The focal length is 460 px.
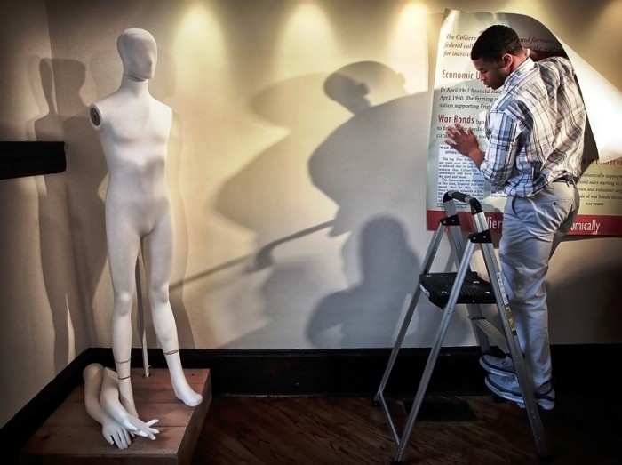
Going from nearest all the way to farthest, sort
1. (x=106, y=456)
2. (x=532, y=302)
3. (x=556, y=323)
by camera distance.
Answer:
(x=106, y=456)
(x=532, y=302)
(x=556, y=323)

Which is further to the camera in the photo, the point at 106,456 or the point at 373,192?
the point at 373,192

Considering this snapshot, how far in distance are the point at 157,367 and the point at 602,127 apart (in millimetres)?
2440

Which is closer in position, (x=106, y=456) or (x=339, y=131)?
(x=106, y=456)

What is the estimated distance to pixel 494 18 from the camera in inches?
82.6

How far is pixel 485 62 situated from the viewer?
6.19 ft

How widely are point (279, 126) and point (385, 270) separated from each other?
34.7 inches

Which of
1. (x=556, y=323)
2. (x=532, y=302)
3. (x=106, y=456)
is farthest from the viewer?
(x=556, y=323)

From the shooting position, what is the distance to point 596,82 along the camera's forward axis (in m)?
2.13

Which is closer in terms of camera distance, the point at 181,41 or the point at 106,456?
the point at 106,456

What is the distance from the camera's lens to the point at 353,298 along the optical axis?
2.34 m

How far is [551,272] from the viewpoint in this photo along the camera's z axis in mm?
2357

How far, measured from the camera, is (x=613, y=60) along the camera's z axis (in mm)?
2178

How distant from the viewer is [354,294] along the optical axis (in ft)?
7.66

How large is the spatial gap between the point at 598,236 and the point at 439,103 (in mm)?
1081

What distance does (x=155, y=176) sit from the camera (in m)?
1.79

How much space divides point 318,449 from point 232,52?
1809 mm

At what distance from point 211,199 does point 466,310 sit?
141 centimetres

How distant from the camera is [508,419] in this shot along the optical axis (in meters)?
2.21

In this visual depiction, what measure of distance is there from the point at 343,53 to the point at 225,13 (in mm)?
558

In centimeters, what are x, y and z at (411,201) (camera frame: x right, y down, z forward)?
(50, -15, 226)

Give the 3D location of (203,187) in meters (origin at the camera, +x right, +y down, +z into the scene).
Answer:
(-0.51, -0.22, 2.19)

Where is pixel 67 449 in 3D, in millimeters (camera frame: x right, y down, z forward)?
(-909, 811, 1718)
